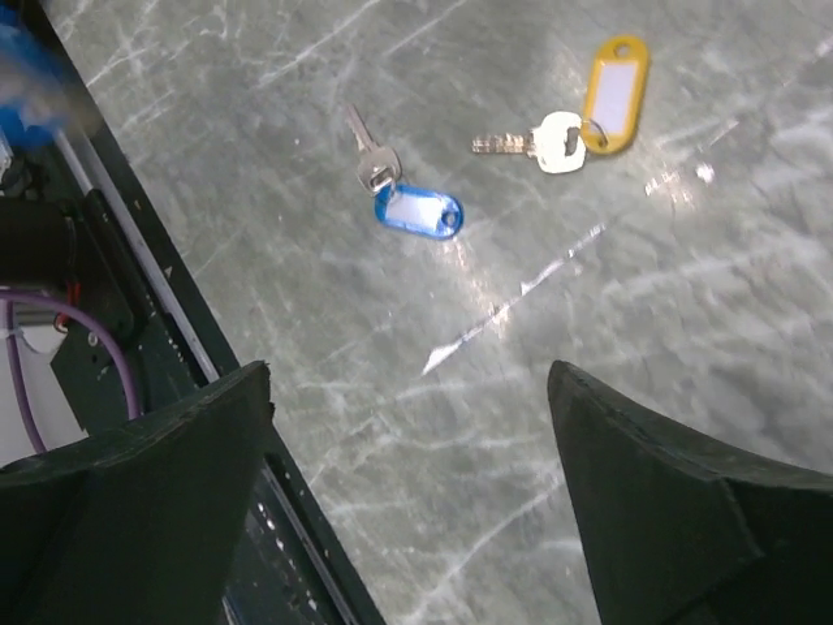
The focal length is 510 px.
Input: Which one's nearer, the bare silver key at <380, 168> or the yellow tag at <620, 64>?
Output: That would be the yellow tag.
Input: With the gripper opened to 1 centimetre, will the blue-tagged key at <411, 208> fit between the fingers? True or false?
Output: false
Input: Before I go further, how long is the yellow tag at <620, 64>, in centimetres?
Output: 4.9 centimetres, roughly.
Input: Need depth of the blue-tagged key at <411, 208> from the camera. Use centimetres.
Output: 25.7 centimetres, roughly.
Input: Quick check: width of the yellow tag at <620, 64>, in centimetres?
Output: My estimate is 2.1 centimetres.
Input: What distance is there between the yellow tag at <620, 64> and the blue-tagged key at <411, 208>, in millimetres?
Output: I get 111 millimetres.
